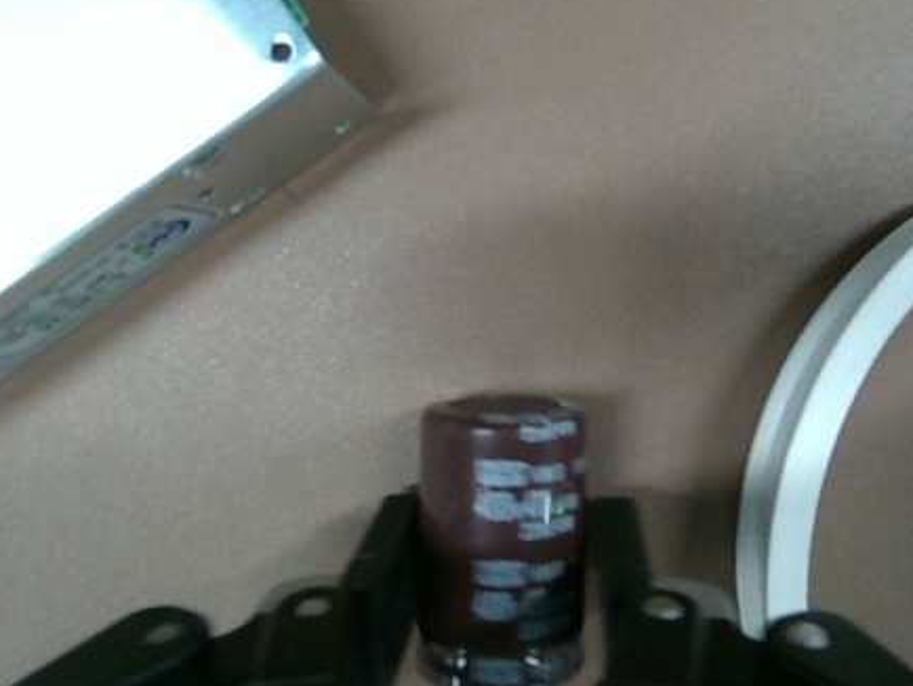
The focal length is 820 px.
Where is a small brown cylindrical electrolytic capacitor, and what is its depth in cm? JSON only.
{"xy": [501, 455], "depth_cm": 13.4}
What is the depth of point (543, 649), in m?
0.14
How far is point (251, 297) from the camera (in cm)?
16.4
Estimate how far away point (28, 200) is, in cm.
12.6
